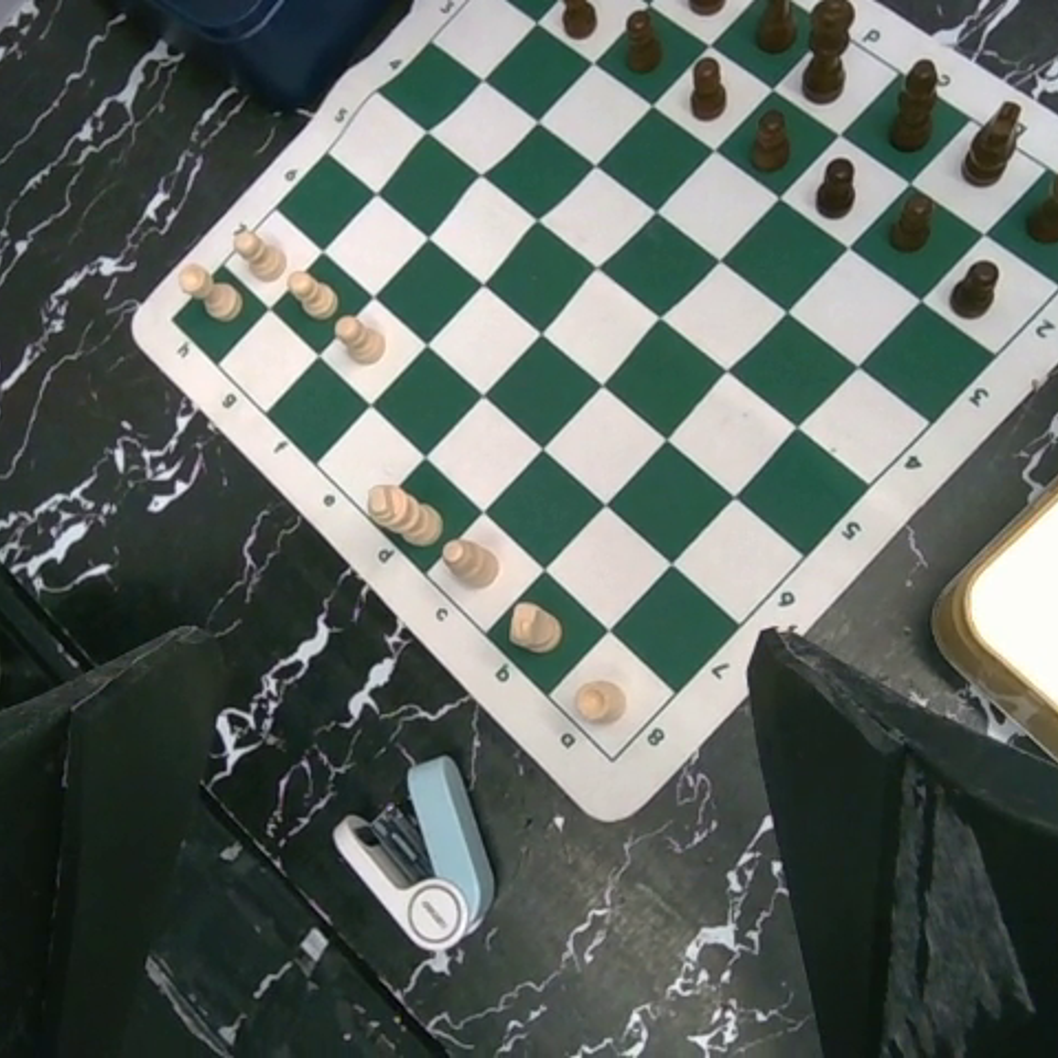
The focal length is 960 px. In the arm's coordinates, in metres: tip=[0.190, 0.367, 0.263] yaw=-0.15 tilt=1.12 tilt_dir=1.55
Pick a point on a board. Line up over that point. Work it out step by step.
Board: pixel (679, 395)
Going straight down, the gripper lands at: (658, 717)
Offset right in the image ≈ 0.015 m
Offset up in the image ≈ 0.132 m
Image right, in the arm's axes = (cos(yaw), sin(yaw)) = (cos(-0.15), sin(-0.15)) = (0.989, -0.149)
Image up, in the arm's axes = (-sin(yaw), cos(yaw)) = (0.149, 0.989)
Move = offset right × image right + offset up × image up = 0.015 × (0.989, -0.149) + 0.132 × (0.149, 0.989) = (0.035, 0.128) m
Goal = tip + move = (0.190, 0.367) + (0.035, 0.128) = (0.225, 0.495) m
Distance to move = √(0.035² + 0.128²) = 0.133 m
Lined up already (within 0.02 m)? 0.133 ≥ 0.02, so no
